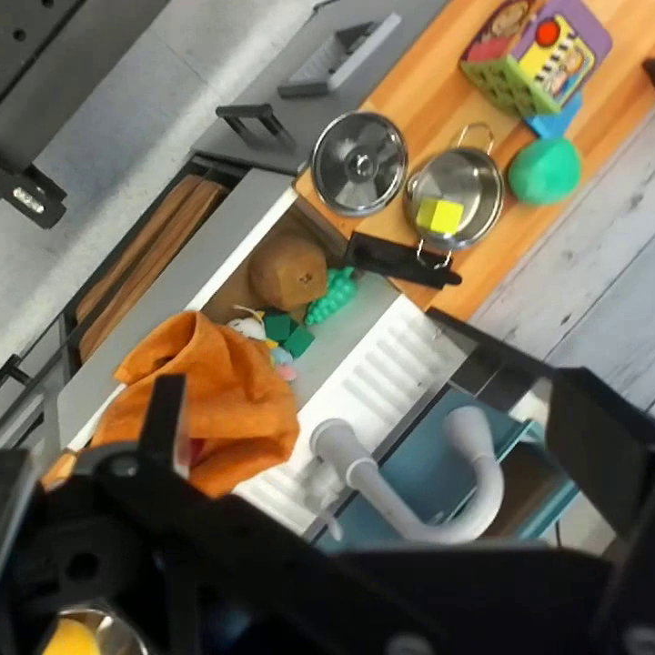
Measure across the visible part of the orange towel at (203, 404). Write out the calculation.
True size: about 17.9 cm
Opposite edges: (118, 368), (294, 443)
Size in the image = sqrt((294 - 118)^2 + (443 - 368)^2) = 191 px
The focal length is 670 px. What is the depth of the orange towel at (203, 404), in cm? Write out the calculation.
Depth = focal length * true size / size in the image = 670 * 17.9 / 191 = 62.8 cm
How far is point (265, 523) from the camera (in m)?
0.09
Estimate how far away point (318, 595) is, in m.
0.08
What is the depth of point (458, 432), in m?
0.55
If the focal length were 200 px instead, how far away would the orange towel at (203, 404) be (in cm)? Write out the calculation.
Depth = focal length * true size / size in the image = 200 * 17.9 / 191 = 18.7 cm
